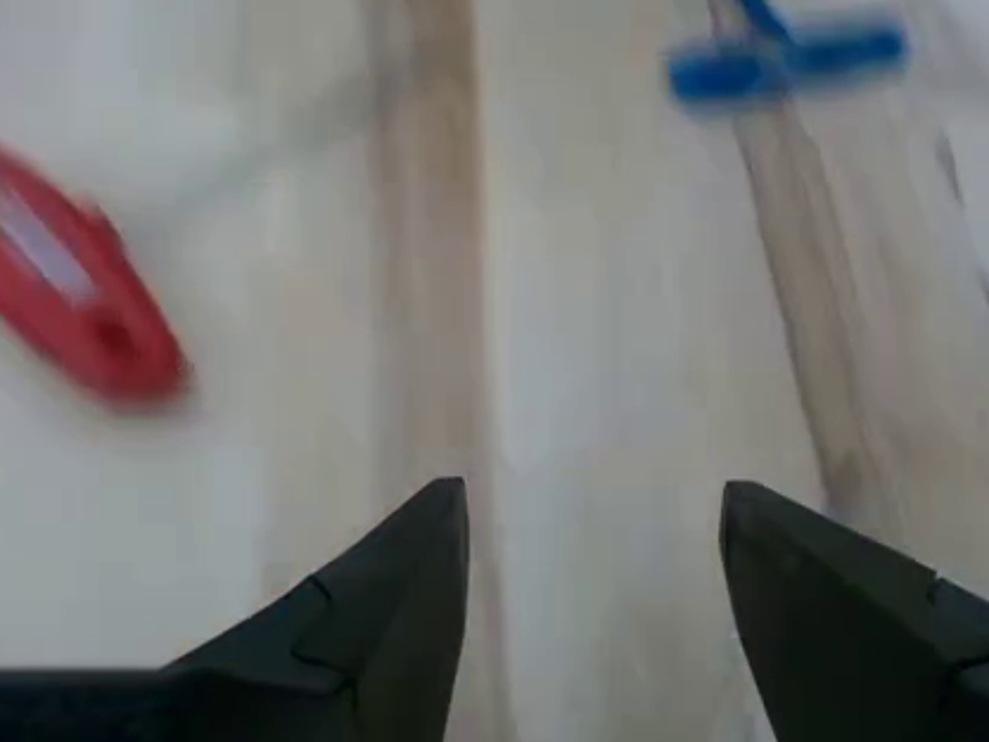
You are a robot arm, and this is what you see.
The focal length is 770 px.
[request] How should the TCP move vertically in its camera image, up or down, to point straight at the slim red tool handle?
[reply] Should be up.
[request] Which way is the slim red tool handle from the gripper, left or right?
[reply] I'd say left.
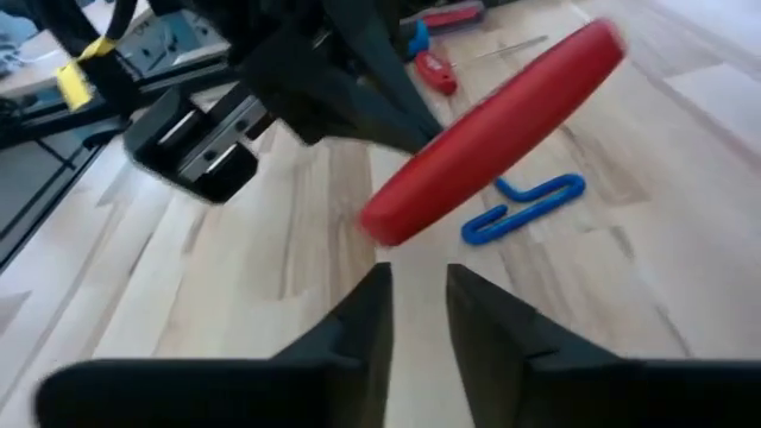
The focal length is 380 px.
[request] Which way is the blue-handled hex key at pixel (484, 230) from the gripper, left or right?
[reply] I'd say right.
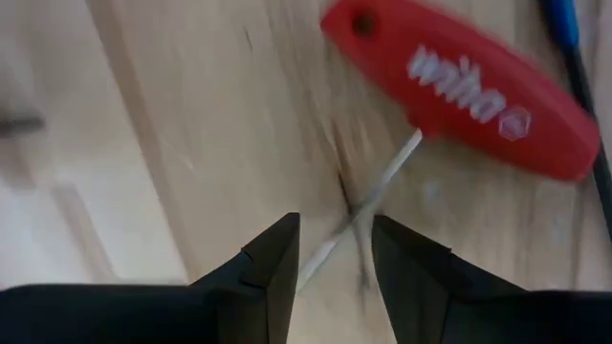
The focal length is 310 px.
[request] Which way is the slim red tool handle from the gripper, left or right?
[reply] I'd say right.
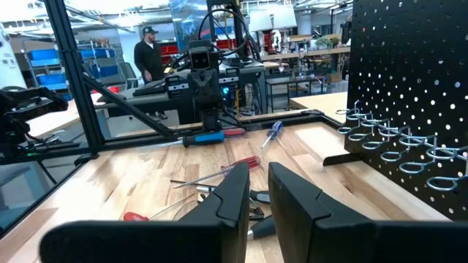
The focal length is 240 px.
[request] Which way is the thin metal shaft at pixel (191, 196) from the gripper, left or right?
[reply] I'd say left.
